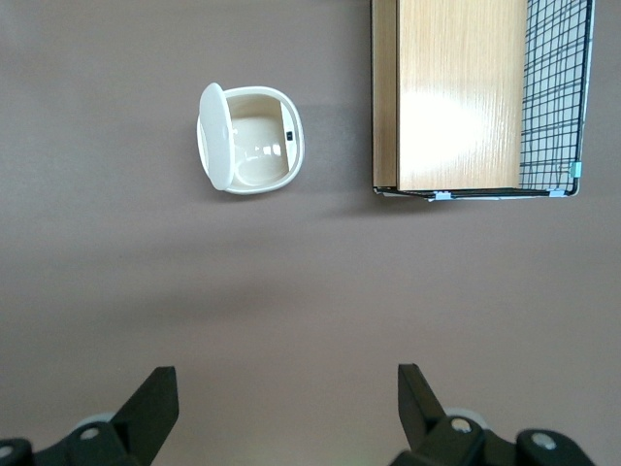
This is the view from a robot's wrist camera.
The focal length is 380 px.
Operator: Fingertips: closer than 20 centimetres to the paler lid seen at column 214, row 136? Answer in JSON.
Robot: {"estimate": false}
